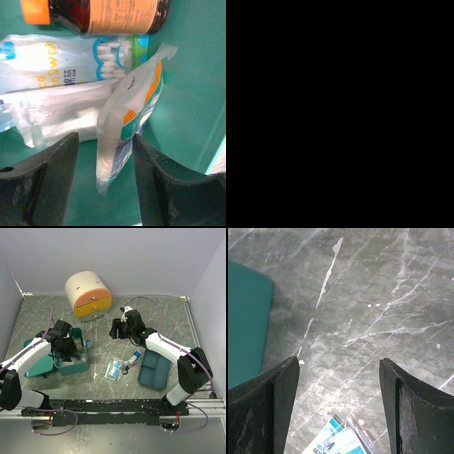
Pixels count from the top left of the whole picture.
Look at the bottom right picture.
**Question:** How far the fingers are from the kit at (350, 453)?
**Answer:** 17.4 cm

